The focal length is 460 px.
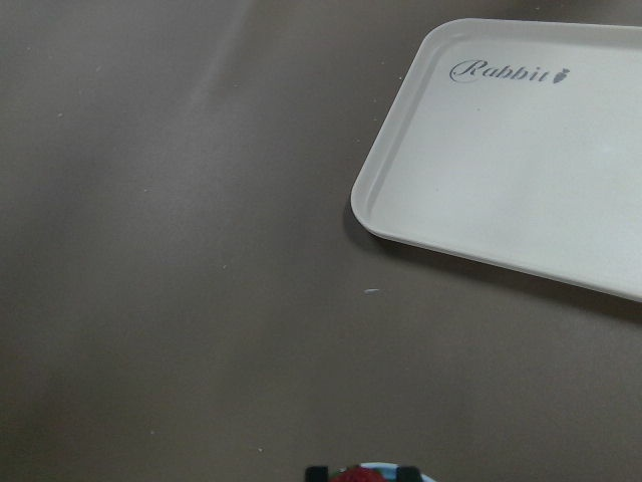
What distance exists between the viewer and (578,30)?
36.2 cm

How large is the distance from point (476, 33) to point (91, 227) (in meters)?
0.365

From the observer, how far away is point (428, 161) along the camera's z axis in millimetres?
341

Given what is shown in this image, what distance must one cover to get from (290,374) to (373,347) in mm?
54

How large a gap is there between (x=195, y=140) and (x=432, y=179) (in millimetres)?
217

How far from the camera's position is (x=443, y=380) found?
0.262m

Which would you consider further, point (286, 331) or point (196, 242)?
point (196, 242)

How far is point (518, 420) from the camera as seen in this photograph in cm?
24.3

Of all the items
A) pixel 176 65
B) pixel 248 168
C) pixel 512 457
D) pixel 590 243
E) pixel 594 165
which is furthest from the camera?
pixel 176 65

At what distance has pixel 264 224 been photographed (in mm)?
350

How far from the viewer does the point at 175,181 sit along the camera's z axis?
397 mm

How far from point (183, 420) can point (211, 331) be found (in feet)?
0.188

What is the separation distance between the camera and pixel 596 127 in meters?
0.321

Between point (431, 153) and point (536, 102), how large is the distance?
8.6 cm

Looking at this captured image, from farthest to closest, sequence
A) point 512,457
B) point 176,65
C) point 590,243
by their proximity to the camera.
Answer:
point 176,65 → point 590,243 → point 512,457

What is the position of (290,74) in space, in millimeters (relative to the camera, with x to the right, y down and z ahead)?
(-29, -153, 432)

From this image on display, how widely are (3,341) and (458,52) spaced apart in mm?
431

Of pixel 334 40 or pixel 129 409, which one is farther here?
pixel 334 40

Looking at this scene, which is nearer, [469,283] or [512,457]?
[512,457]

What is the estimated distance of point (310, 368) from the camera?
0.932ft

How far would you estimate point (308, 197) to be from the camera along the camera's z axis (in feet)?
1.156

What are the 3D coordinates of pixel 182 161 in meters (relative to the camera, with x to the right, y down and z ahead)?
(-0.123, -0.069, 0.407)

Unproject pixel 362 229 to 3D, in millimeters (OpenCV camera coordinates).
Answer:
(28, -7, 326)
